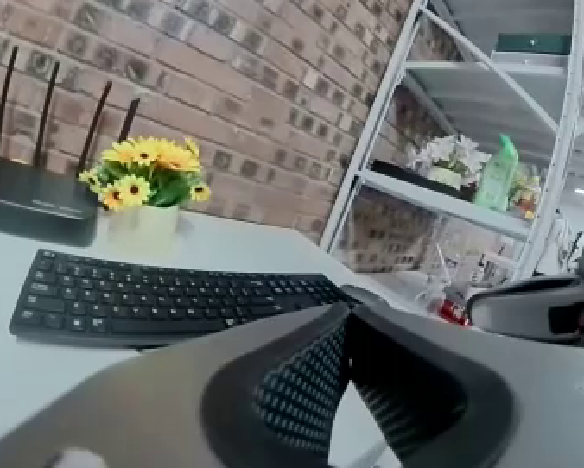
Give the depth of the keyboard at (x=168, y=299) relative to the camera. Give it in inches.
Around 11.3 inches

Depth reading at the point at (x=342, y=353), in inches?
Around 4.1 inches

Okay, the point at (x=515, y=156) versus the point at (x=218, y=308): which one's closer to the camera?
The point at (x=218, y=308)

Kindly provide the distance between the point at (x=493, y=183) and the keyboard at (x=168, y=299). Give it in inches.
Around 29.8 inches

